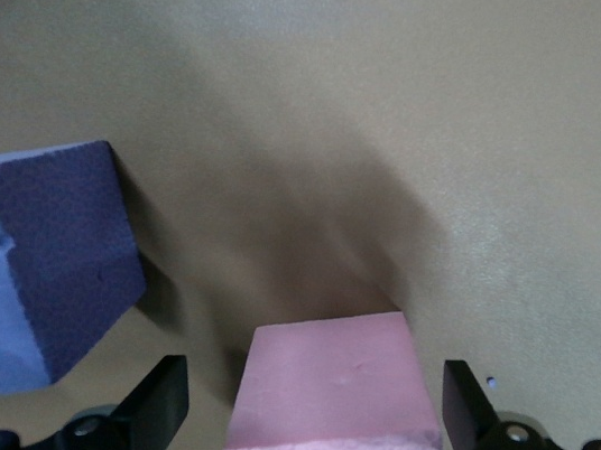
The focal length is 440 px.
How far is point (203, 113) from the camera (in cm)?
15.0
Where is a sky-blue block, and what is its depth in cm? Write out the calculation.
Location: (62, 273)
Opposite edges: (63, 146), (63, 375)
Size in the image = 375 - 146 = 229 px
Real size ≈ 6.6 cm
Distance from the camera = focal length * real size / size in the image = 440 * 6.6 / 229 = 12.7 cm
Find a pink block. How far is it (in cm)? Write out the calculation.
Location: (333, 405)
Opposite edges: (238, 396), (427, 396)
Size in the image = 427 - 238 = 189 px
Real size ≈ 5.7 cm
Distance from the camera = focal length * real size / size in the image = 440 * 5.7 / 189 = 13.3 cm
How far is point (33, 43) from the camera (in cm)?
14.3
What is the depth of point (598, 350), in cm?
18.0
